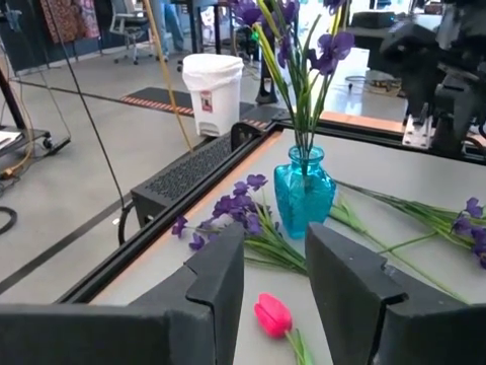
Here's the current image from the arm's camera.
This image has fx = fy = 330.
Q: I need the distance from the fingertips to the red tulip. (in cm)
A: About 25.4 cm from the red tulip.
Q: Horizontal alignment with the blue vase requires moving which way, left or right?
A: Right, I think.
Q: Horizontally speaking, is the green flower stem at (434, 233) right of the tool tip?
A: Yes.
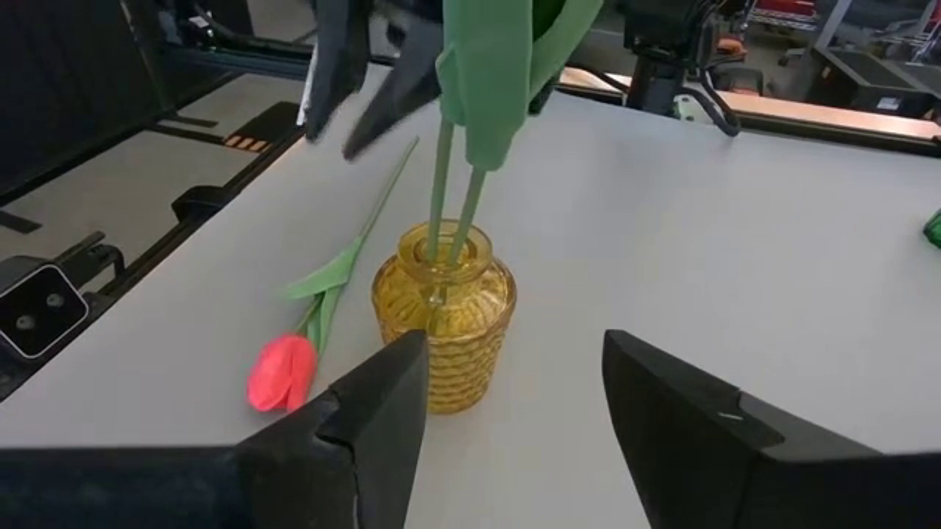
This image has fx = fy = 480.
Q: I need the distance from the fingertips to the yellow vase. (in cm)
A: About 11.2 cm from the yellow vase.
